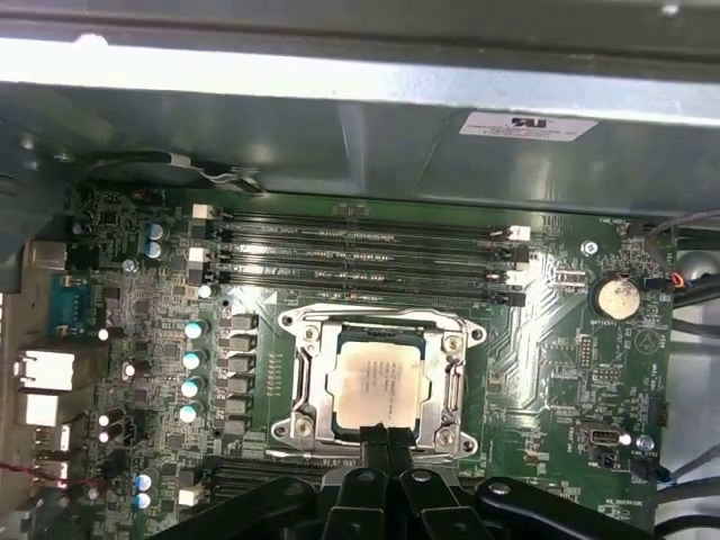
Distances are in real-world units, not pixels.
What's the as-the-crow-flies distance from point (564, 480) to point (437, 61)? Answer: Around 22.4 centimetres, point to point.
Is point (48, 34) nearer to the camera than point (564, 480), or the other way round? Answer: That's point (48, 34).
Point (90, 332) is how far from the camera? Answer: About 22.8 centimetres from the camera.
